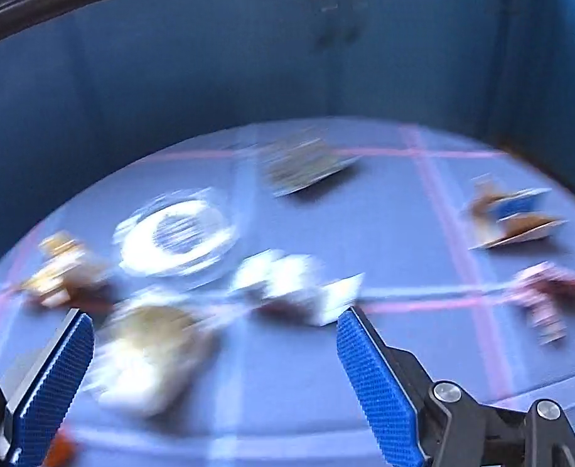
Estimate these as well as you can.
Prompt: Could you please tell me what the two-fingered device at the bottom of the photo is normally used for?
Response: It is normally used for grasping and picking up objects.

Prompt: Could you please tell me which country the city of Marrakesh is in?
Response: Morocco

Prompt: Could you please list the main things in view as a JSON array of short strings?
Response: ["gripper fingers with blue ridged pads", "round surface with a blue and pink check pattern", "clear round object", "crumpled white item", "blurry pale round item", "flat greyish item", "brown and white item with a blue patch", "pink and white item", "tan and white item"]

Prompt: Estimate how far from the lens the point seen at (543, 297) is. Answer in meters. Roughly is fine.
Response: 0.22 m

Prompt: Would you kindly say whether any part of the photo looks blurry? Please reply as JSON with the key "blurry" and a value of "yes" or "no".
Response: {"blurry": "yes"}

